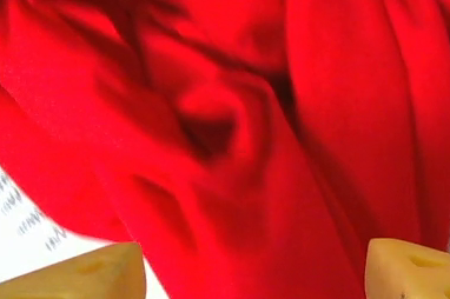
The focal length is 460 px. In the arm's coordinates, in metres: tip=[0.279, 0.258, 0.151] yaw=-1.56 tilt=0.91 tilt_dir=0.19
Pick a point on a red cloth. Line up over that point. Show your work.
Red cloth: pixel (235, 40)
Spot straight below the gripper: (303, 280)
Error right in the picture ≈ -0.024 m
Error up in the picture ≈ 0.101 m
Picture right, in the arm's axes = (cos(yaw), sin(yaw)) = (cos(-1.56), sin(-1.56)) = (0.011, -1.000)
Picture up, in the arm's axes = (-sin(yaw), cos(yaw)) = (1.000, 0.011)
Move = error right × picture right + error up × picture up = -0.024 × (0.011, -1.000) + 0.101 × (1.000, 0.011) = (0.101, 0.025) m
Target = tip + move = (0.279, 0.258) + (0.101, 0.025) = (0.380, 0.283) m
Distance to move = √(0.101² + 0.025²) = 0.104 m
Already lined up (within 0.02 m)? 0.104 ≥ 0.02, so no
